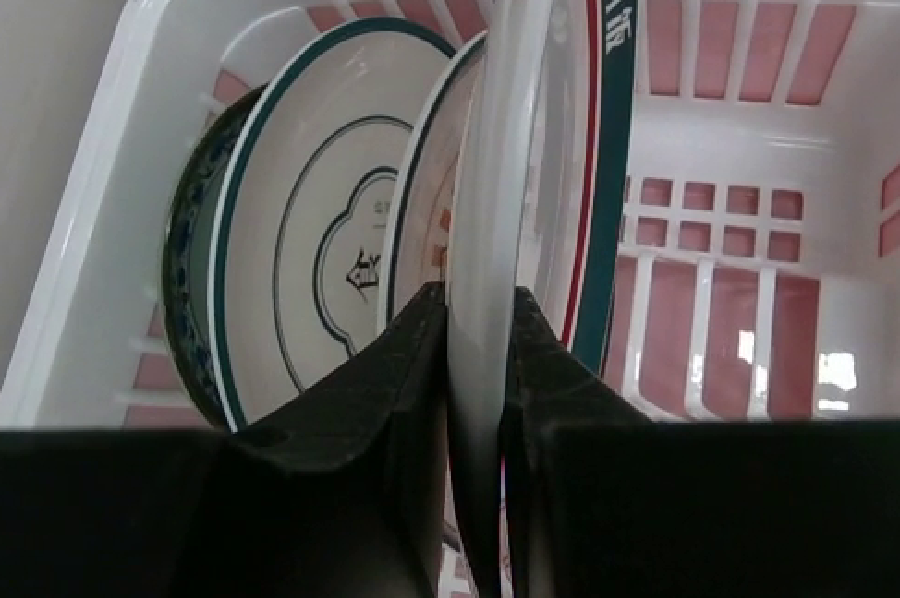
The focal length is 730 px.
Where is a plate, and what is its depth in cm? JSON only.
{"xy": [194, 200], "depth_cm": 22.7}
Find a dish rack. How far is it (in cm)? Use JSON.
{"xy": [852, 119], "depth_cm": 31.0}
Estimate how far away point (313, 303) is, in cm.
23.4
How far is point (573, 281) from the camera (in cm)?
22.9
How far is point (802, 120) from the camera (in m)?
0.324
